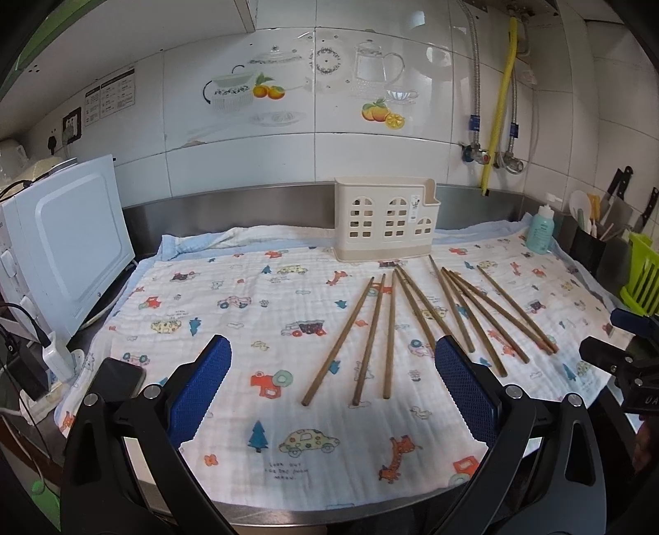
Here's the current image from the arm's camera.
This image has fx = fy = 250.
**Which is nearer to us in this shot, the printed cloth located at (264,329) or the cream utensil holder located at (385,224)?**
The printed cloth is the nearer one.

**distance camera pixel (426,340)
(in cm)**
Estimated at 28.9 centimeters.

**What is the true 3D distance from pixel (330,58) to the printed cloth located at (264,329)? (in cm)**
The distance is about 52.0 centimeters.

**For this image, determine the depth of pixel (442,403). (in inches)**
About 8.3 inches.

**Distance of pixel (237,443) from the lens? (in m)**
Roughly 0.173 meters from the viewpoint.

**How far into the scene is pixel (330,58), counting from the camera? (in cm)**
39.2 centimeters, roughly.

